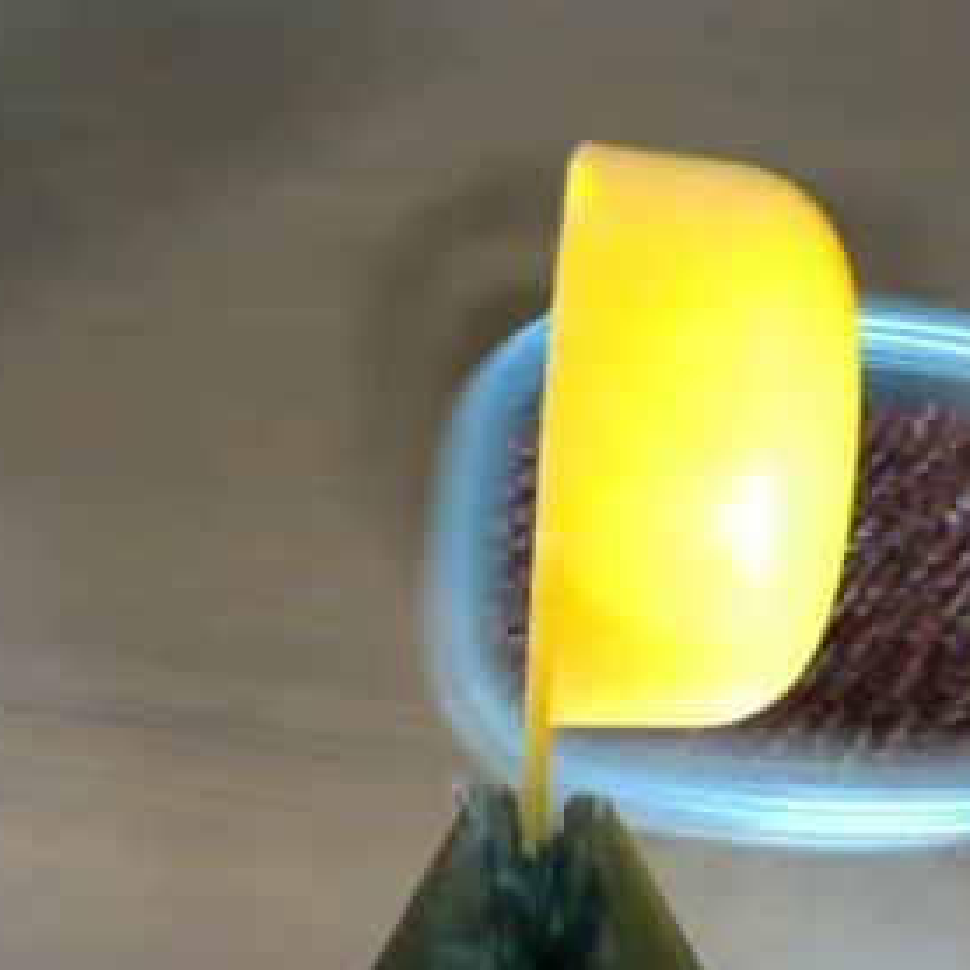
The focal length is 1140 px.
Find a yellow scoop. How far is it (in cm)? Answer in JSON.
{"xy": [698, 411], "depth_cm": 10.4}
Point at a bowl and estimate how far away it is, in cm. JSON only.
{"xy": [964, 362], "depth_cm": 27.3}
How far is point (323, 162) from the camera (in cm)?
35.9
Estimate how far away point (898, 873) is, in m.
0.317
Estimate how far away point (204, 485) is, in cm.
33.8
